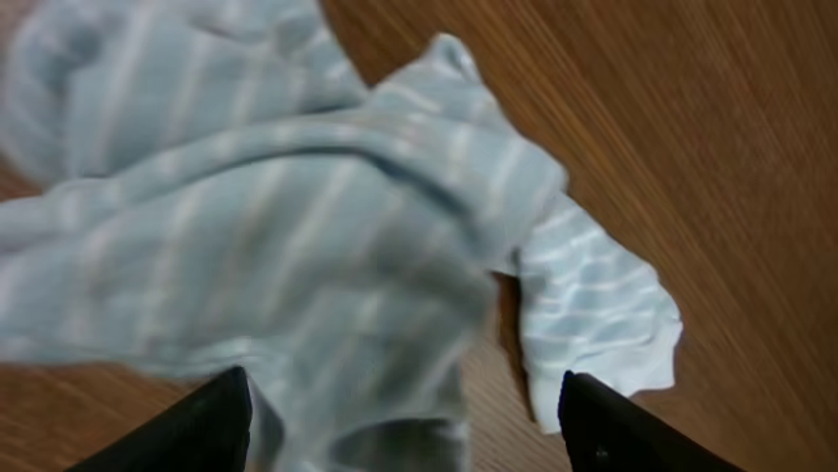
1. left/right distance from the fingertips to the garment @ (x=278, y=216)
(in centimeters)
2.4 centimeters to the left.
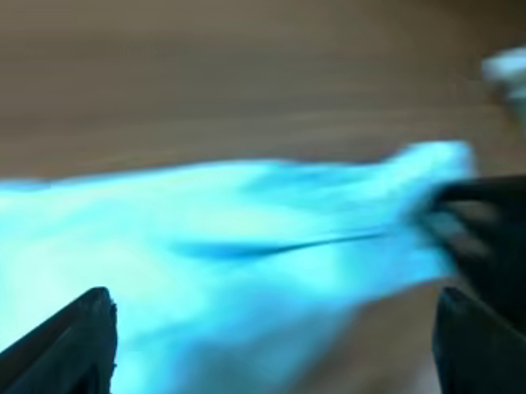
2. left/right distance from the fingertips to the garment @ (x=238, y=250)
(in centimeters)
1.9 centimeters to the left.
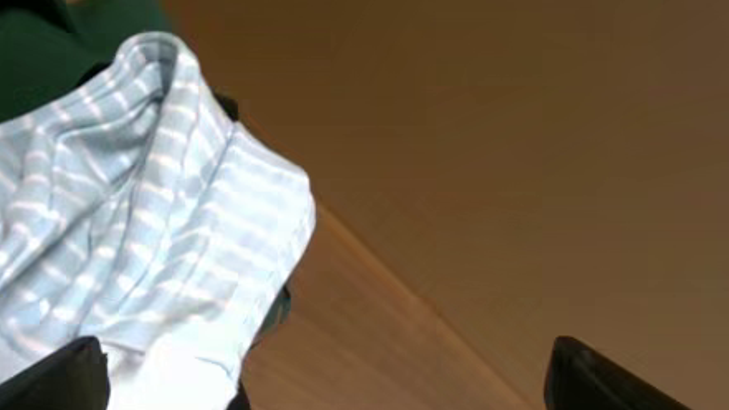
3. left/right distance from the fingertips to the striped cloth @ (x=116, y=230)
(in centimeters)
7.0 centimeters to the left.
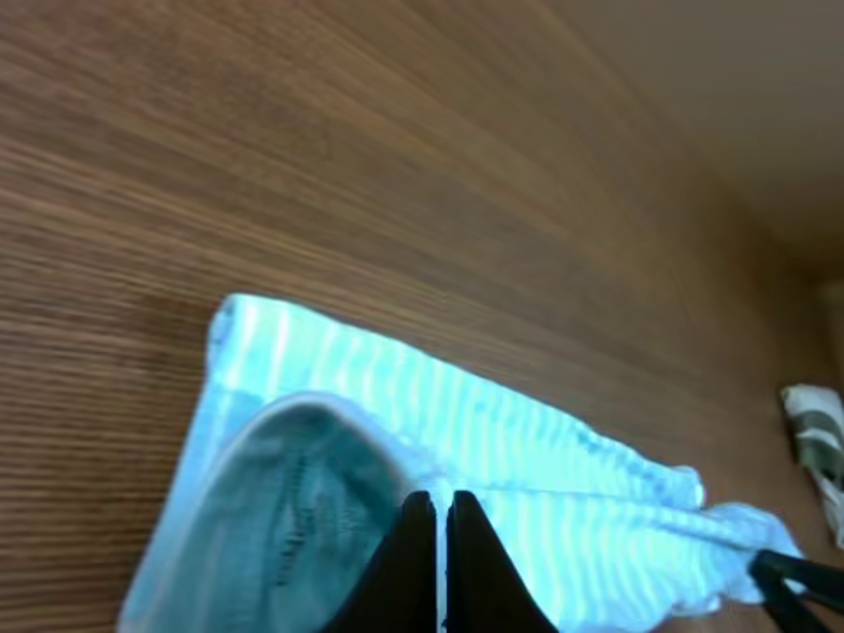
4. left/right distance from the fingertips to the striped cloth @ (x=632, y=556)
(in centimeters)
7.2 centimeters to the right.
